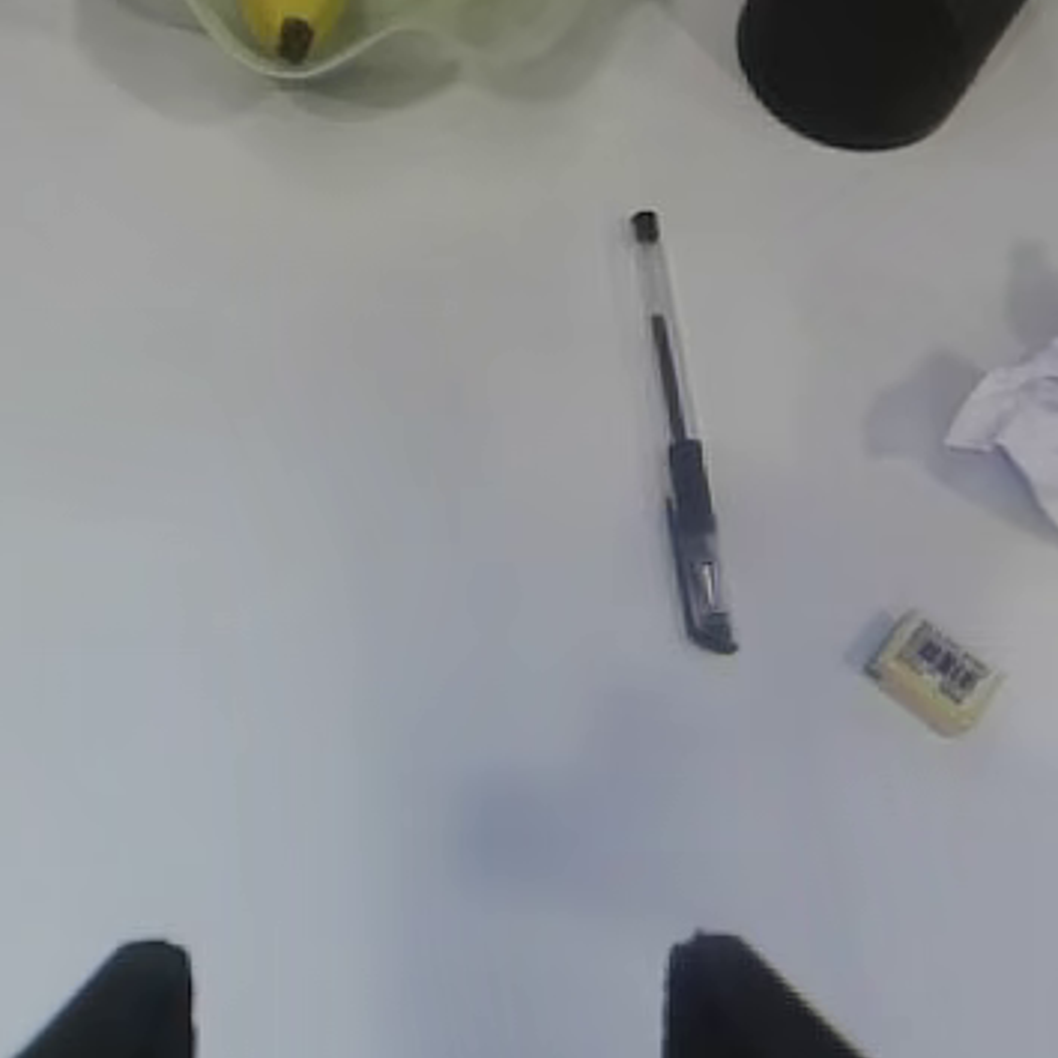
length estimate for the yellow eraser located at (945,682): 33 mm
the yellow eraser located at (945,682) aperture needed: 22 mm
depth reading for the yellow eraser located at (945,682): 418 mm
the yellow banana located at (288,40) depth (from camera): 423 mm
